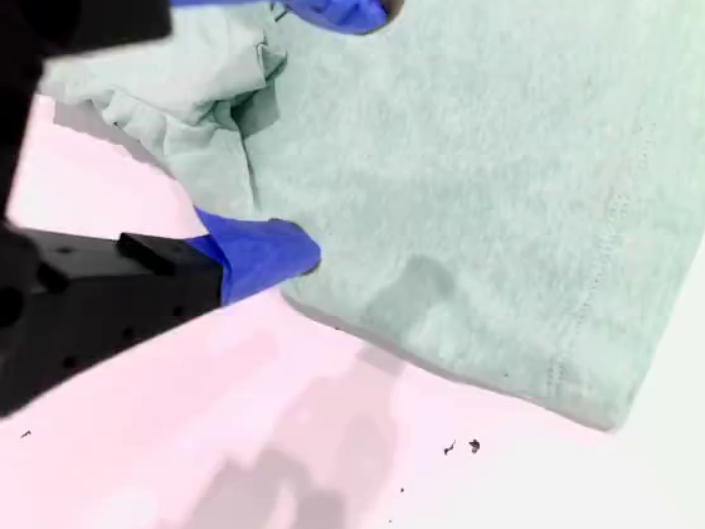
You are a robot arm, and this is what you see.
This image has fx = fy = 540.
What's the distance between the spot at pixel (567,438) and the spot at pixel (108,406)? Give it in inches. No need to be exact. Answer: around 6 inches
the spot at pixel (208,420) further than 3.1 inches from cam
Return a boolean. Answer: true
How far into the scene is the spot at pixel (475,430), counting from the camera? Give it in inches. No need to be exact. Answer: around 5 inches
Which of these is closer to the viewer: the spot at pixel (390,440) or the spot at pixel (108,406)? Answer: the spot at pixel (390,440)
